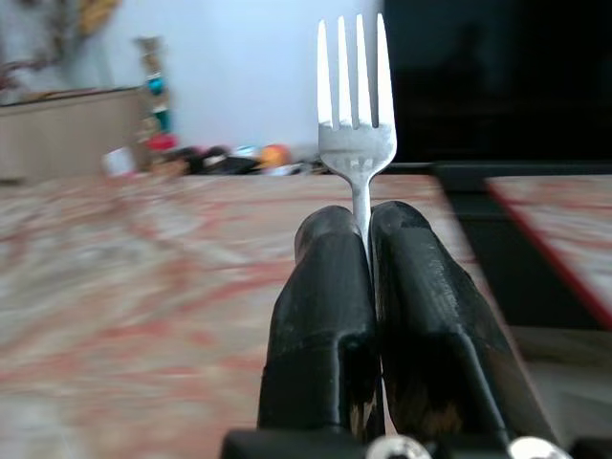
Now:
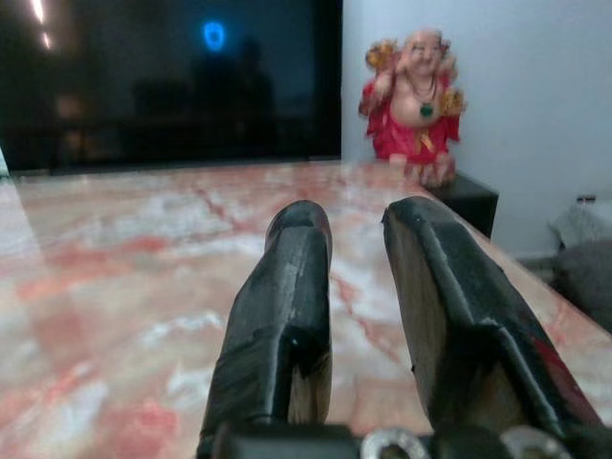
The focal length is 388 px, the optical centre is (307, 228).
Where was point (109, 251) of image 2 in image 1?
hidden
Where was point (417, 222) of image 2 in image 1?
on the gripper
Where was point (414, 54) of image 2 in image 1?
out of view
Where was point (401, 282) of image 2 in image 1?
on the gripper
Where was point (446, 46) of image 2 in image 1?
out of view
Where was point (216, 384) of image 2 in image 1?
on the gripper
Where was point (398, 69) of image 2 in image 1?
out of view
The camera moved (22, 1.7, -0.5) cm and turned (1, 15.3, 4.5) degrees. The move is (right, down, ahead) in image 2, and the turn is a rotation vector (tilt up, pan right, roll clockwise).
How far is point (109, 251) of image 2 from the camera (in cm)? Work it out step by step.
Match in image 1: hidden, so can't triangulate
Depth ~ 46.3 cm
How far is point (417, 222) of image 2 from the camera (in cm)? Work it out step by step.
Match in image 1: it moves with the camera, so can't triangulate
Depth ~ 8.0 cm
